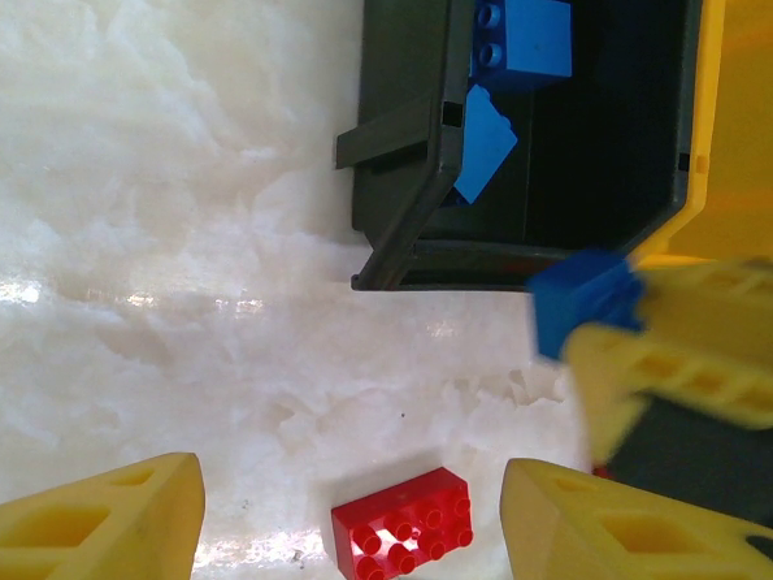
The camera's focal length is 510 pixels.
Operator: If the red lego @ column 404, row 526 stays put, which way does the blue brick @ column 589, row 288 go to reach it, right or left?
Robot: Left
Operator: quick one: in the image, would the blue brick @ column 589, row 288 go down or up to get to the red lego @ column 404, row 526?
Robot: Down
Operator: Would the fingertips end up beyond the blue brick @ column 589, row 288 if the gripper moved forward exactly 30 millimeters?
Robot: No
